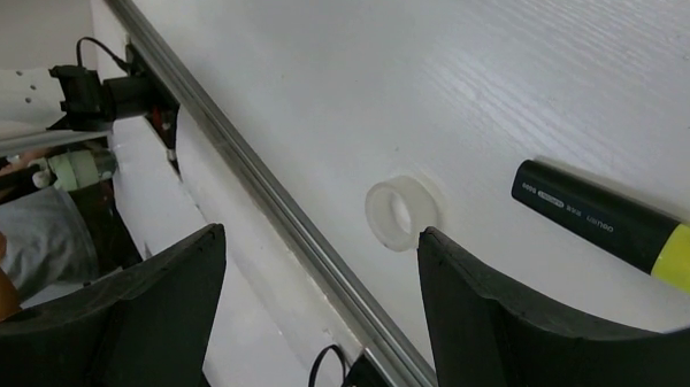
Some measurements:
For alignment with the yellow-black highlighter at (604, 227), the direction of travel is right.
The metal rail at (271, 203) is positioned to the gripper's left.
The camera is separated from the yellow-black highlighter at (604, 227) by 20.4 centimetres.
